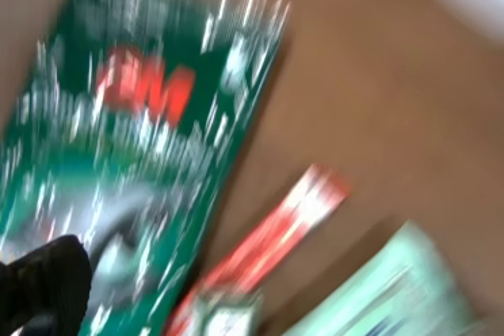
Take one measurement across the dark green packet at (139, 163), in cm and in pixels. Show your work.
Physical size ≈ 13.2 cm
Opposite edges: (15, 108), (214, 197)
Size in the image = √((214 − 15)² + (197 − 108)²) = 218 px
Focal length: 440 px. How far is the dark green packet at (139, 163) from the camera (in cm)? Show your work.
Depth = focal length × physical size ÷ size in the image = 440 × 13.2 ÷ 218 = 26.6 cm
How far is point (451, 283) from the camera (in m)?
0.331
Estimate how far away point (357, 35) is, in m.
0.338
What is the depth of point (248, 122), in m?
0.297
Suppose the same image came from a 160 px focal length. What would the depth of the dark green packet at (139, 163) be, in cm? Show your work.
Depth = focal length × physical size ÷ size in the image = 160 × 13.2 ÷ 218 = 9.7 cm
